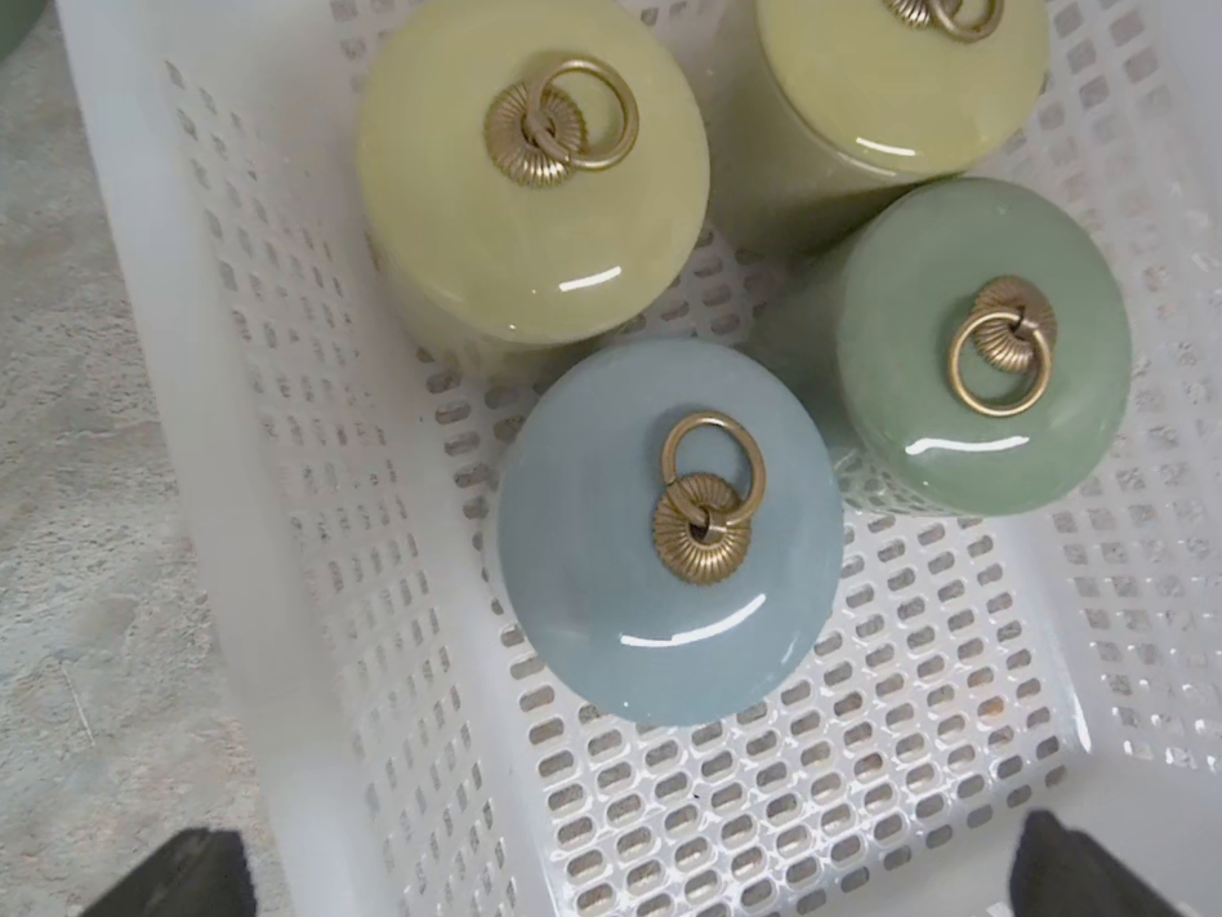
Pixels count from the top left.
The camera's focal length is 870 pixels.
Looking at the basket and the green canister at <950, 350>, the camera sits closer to the green canister.
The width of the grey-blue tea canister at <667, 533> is 7.6 cm.
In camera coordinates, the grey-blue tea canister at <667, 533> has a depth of 17.9 cm.
